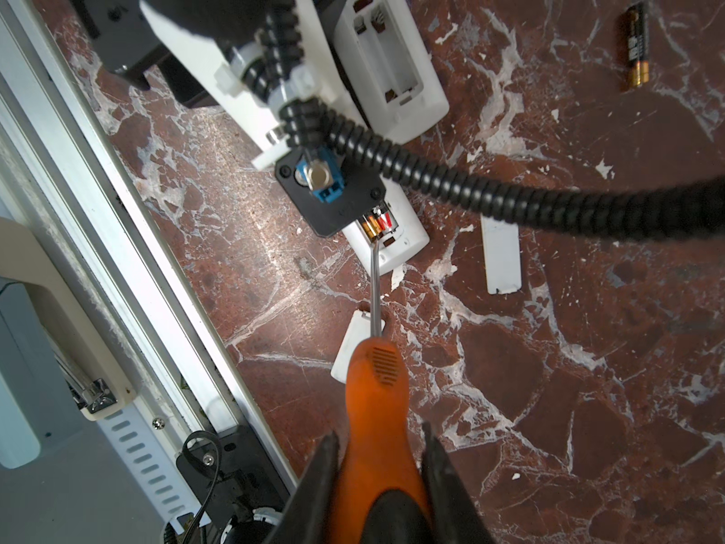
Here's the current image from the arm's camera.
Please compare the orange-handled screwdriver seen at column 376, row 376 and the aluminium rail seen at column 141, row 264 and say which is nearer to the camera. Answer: orange-handled screwdriver
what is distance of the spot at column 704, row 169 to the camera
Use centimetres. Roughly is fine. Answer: 20
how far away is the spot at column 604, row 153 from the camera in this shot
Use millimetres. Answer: 205
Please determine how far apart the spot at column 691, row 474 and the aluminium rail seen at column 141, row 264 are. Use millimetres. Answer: 485
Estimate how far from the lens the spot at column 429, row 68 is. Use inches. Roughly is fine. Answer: 7
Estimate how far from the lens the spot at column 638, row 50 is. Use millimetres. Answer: 184
